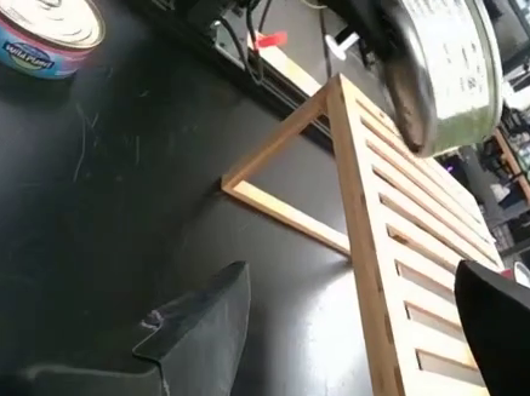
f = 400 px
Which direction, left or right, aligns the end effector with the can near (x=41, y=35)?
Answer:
left
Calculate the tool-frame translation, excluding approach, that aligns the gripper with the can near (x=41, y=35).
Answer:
left: 21.4 centimeters; up: 7.8 centimeters
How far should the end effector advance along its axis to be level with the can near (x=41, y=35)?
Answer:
21.1 centimeters
